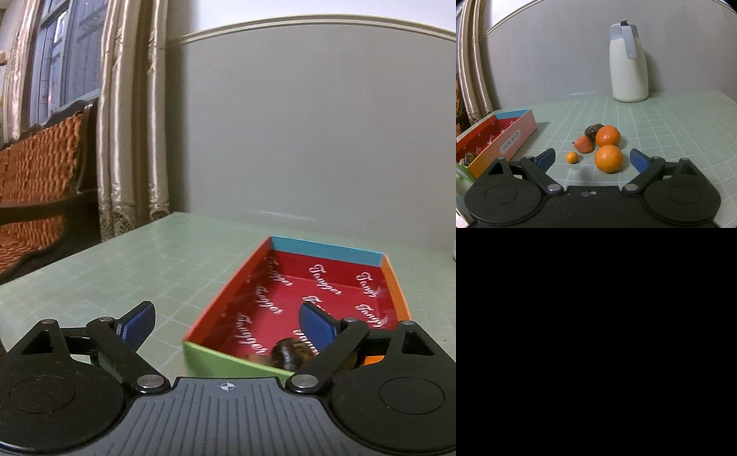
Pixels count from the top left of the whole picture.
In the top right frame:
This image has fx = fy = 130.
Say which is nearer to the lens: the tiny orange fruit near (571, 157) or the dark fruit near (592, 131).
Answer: The tiny orange fruit.
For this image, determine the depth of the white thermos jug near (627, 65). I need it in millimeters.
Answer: 363 millimeters.
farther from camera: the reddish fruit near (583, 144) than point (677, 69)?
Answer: No.
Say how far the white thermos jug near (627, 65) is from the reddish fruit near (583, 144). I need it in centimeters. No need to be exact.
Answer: 28 centimeters.
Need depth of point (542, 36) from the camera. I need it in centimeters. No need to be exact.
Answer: 49 centimeters.
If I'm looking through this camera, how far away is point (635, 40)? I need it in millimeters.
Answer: 337 millimeters.
